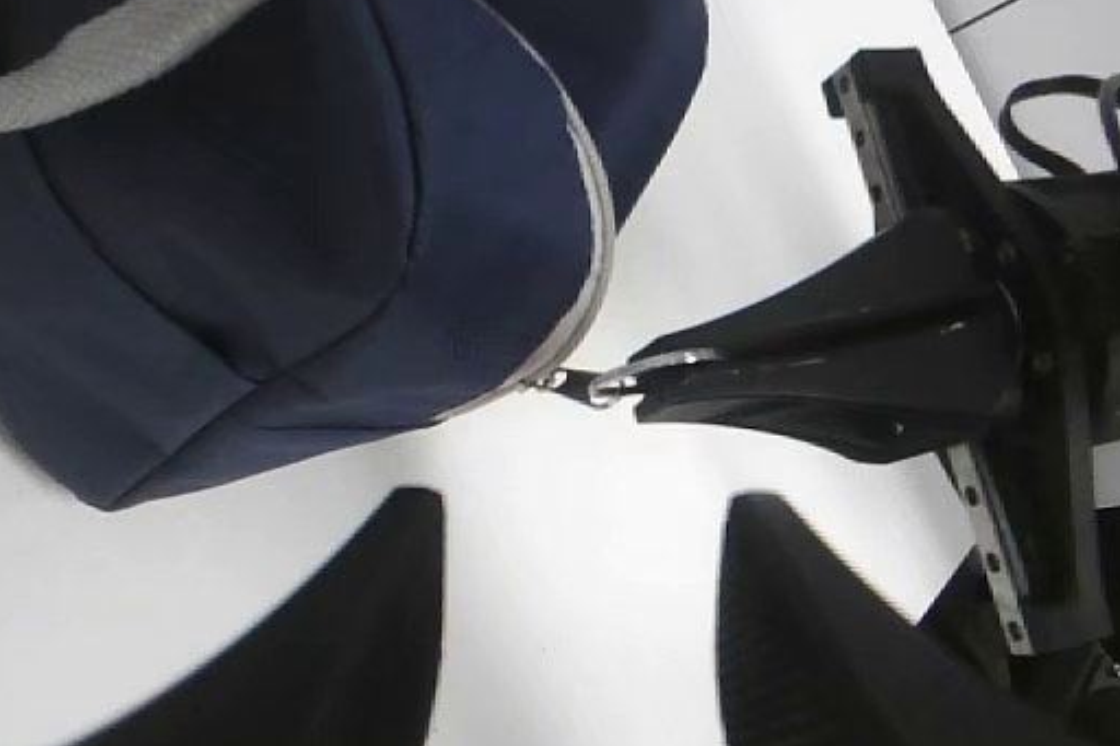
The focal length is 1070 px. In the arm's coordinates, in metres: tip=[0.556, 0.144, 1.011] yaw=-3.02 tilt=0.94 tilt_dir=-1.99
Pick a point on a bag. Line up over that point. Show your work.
Bag: at (294, 125)
Spot straight below the gripper: (84, 698)
Gap right in the image ~ -0.021 m (measured parallel to the ground, though from here the point appears right of the landing spot)
Gap up in the image ~ 0.087 m
Image right, in the arm's axes = (cos(yaw), sin(yaw)) = (cos(-3.02), sin(-3.02)) = (-0.993, -0.121)
Image up, in the arm's axes = (-sin(yaw), cos(yaw)) = (0.121, -0.993)
Move = gap right * image right + gap up * image up = -0.021 * (-0.993, -0.121) + 0.087 * (0.121, -0.993) = (0.031, -0.084) m
Goal = tip + move = (0.556, 0.144) + (0.031, -0.084) = (0.587, 0.060) m
Length of the move = sqrt(0.031**2 + (-0.084)**2) = 0.090 m
Lined up before the move (within 0.02 m)? 0.090 >= 0.02, so no
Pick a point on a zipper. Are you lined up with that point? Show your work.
Zipper: at (604, 217)
Spot straight below the gripper: (84, 698)
Gap right in the image ~ 0.049 m
Gap up in the image ~ 0.091 m
Image right, in the arm's axes = (cos(yaw), sin(yaw)) = (cos(-3.02), sin(-3.02)) = (-0.993, -0.121)
Image up, in the arm's axes = (-sin(yaw), cos(yaw)) = (0.121, -0.993)
Move = gap right * image right + gap up * image up = 0.049 * (-0.993, -0.121) + 0.091 * (0.121, -0.993) = (-0.038, -0.096) m
Goal = tip + move = (0.556, 0.144) + (-0.038, -0.096) = (0.518, 0.048) m
Length of the move = sqrt((-0.038)**2 + (-0.096)**2) = 0.103 m
Lined up (within 0.02 m)? 0.103 >= 0.02, so no
